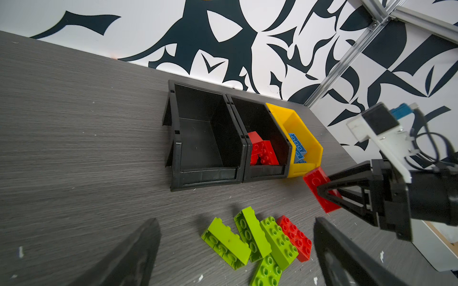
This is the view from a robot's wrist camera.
- Set down on a tray, which would leave less free space on it, the outer black bin at <205, 158> or the lime green lego at <231, 248>?
- The outer black bin
- If the robot must push one through a tight opening, which is the riskier choice, the lime green lego at <231, 248> or the outer black bin at <205, 158>?
- The outer black bin
